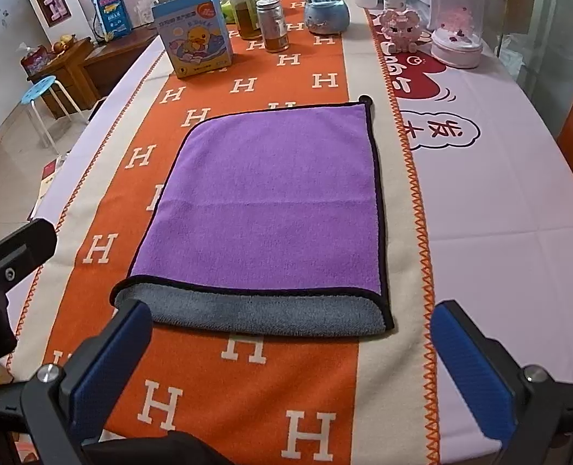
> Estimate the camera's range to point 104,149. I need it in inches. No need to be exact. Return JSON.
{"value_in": 21}
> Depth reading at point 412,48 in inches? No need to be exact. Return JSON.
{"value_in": 22}
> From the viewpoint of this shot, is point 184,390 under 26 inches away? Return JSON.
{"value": true}
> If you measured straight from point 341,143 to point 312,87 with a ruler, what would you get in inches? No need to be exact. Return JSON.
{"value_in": 6}
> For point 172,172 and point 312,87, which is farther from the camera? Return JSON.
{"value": "point 312,87"}
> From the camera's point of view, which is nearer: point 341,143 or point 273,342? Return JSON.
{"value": "point 273,342"}
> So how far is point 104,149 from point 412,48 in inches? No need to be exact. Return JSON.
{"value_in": 25}
